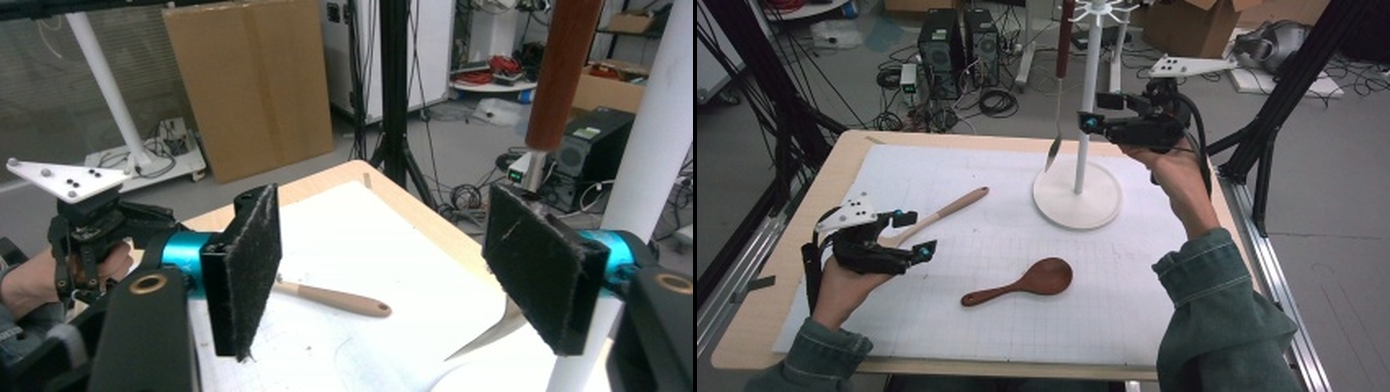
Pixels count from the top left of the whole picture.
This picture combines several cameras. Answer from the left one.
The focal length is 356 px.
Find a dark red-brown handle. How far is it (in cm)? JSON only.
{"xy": [563, 66], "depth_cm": 15.7}
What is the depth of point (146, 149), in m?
2.293
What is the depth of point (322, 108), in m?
2.097
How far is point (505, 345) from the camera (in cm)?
41.2
